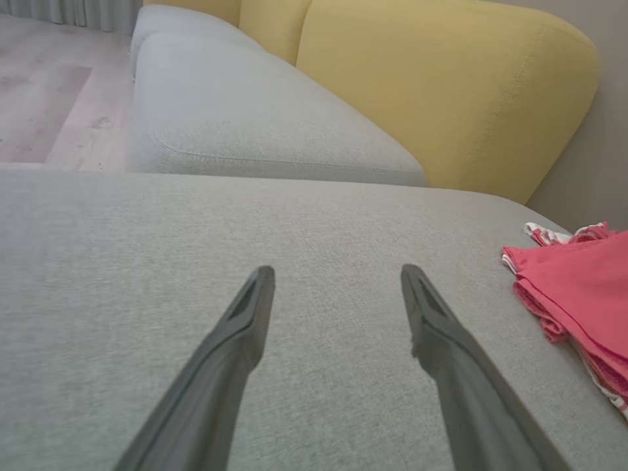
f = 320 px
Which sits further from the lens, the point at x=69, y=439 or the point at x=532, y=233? The point at x=532, y=233 sits farther back.
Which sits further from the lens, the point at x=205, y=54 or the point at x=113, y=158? The point at x=113, y=158 sits farther back.
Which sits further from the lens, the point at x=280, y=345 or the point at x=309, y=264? The point at x=309, y=264 sits farther back.
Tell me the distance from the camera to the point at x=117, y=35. Approximately 275.1 cm.
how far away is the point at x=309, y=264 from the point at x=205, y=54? 90.6 cm or so.
